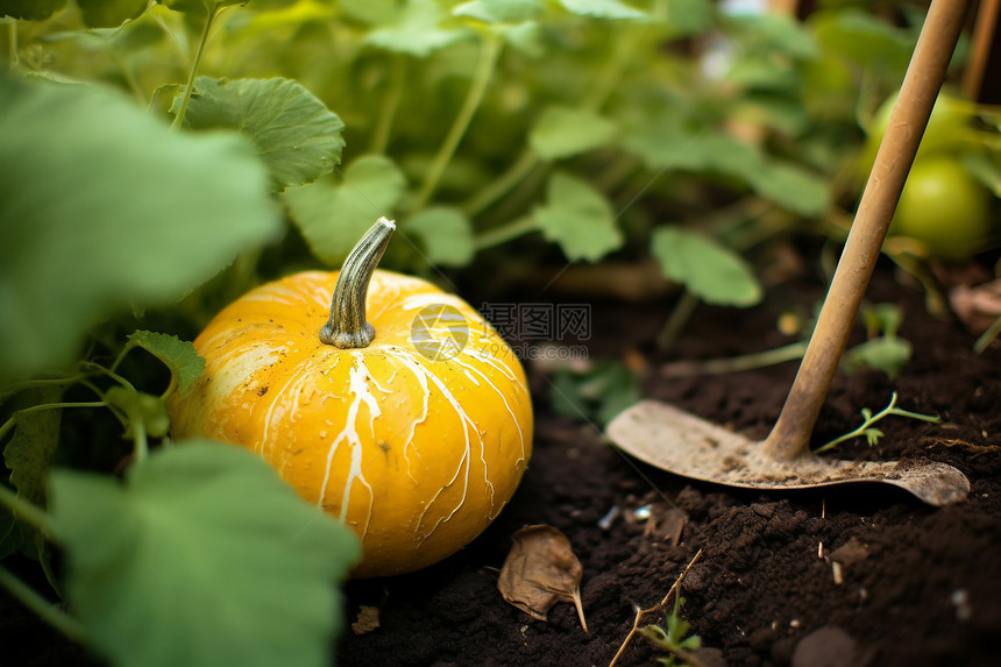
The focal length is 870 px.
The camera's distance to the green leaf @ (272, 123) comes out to nineteen inches.
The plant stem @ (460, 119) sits twenty-nine inches from the camera.
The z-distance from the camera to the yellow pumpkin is nineteen inches.
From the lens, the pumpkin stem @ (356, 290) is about twenty inches away.
